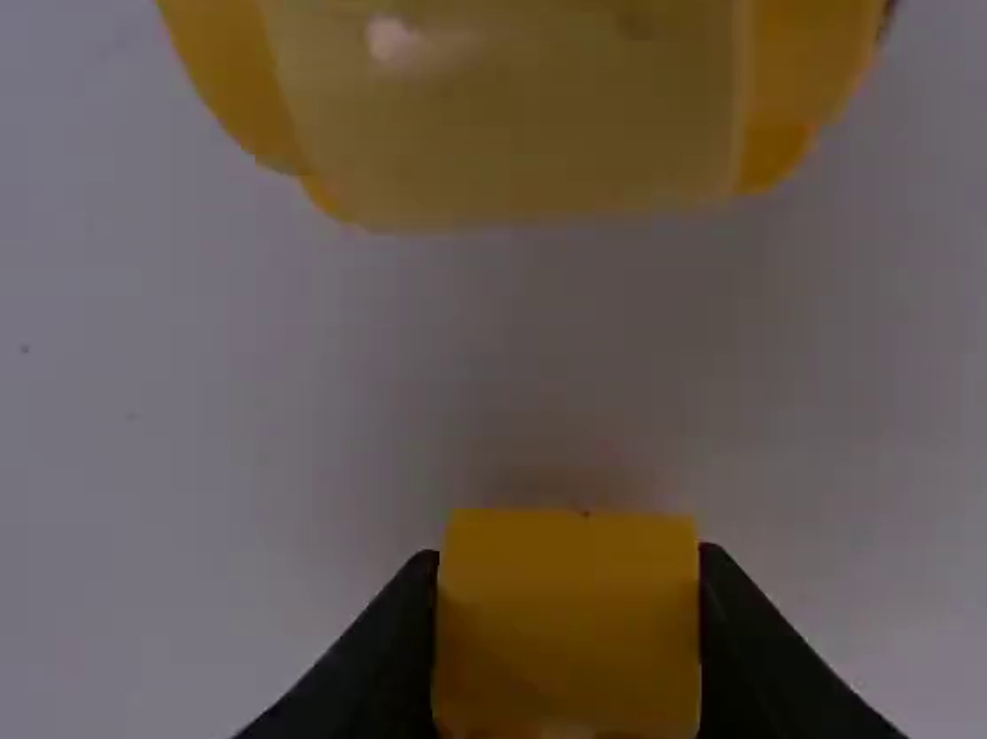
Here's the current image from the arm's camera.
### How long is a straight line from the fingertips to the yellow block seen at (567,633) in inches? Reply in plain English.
Measured from the fingertips, the yellow block seen at (567,633) is 0.6 inches away.

